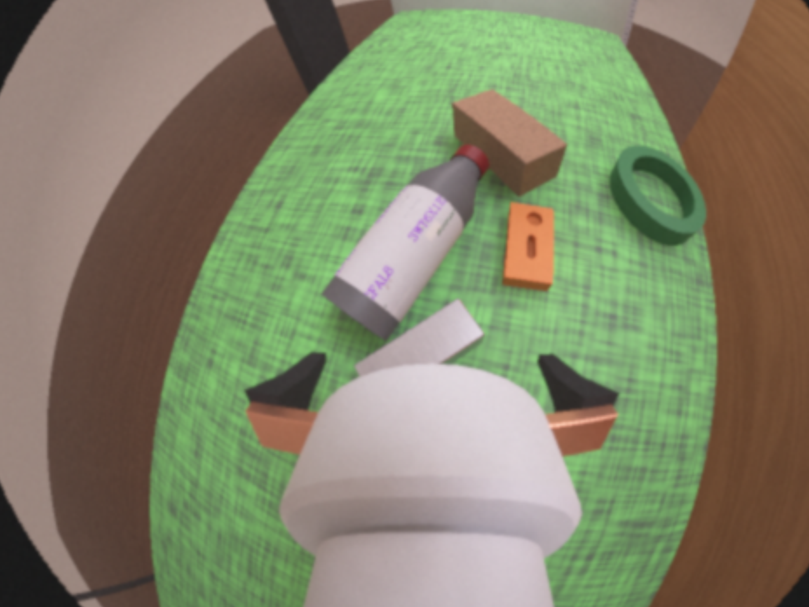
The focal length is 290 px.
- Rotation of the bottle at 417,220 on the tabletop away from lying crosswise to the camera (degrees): 55
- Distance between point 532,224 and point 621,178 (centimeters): 10.0
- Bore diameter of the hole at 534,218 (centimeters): 1.3
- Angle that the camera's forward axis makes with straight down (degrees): 21
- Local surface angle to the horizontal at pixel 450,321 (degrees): 0
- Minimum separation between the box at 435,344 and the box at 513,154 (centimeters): 11.3
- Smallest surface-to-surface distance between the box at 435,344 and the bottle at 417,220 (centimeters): 0.4
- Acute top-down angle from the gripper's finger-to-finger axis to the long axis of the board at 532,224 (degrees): 79
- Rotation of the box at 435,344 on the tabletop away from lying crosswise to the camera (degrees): 31
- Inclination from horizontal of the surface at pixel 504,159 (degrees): 89
